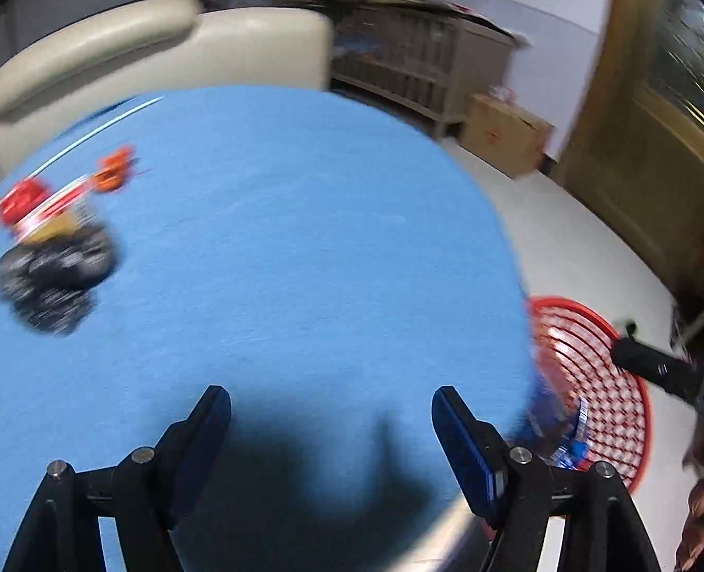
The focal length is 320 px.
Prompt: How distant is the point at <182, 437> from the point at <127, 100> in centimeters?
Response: 75.6 cm.

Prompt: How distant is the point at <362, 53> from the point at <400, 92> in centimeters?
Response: 44.9 cm.

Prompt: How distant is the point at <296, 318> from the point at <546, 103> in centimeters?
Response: 227.5 cm.

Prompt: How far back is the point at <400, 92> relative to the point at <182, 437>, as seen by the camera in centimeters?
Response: 170.0 cm.

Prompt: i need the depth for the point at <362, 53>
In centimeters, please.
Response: 180.8 cm.

